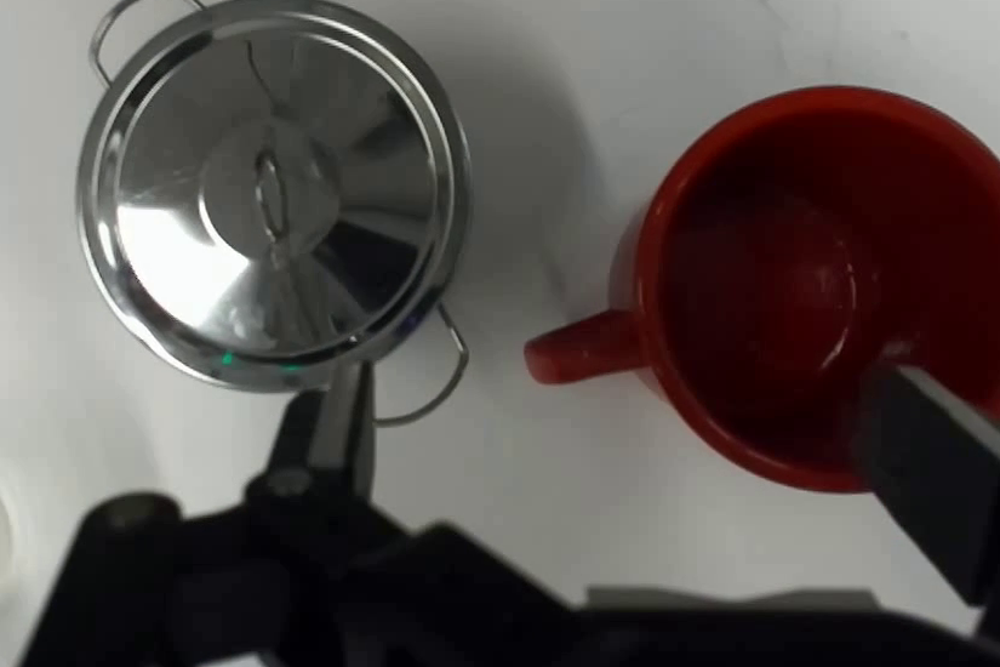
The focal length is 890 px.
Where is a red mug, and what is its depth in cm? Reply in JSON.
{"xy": [829, 254], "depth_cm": 27.2}
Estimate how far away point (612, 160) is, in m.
0.282
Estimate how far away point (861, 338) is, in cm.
26.6
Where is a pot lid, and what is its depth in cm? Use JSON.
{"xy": [275, 163], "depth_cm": 22.0}
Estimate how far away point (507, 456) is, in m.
0.283
